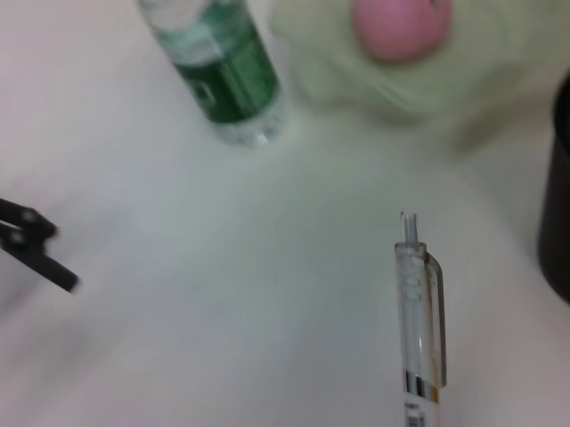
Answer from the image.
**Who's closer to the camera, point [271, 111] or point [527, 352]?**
point [527, 352]

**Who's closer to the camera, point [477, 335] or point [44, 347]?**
point [477, 335]

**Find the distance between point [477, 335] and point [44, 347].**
approximately 0.265 m

